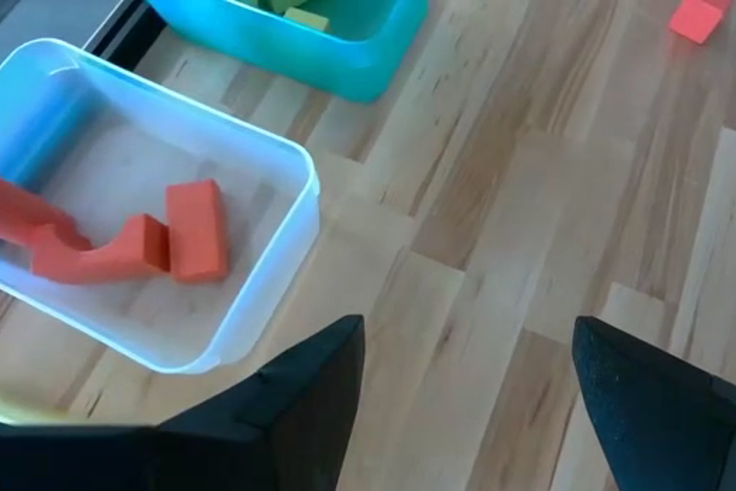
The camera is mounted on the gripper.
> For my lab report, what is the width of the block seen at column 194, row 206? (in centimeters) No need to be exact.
3 centimeters or so.
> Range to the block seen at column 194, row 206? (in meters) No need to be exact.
Roughly 0.27 meters.
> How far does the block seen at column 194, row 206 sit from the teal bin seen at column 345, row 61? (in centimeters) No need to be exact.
Around 13 centimeters.
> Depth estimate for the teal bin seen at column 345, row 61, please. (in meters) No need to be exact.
The teal bin seen at column 345, row 61 sits about 0.28 meters away.
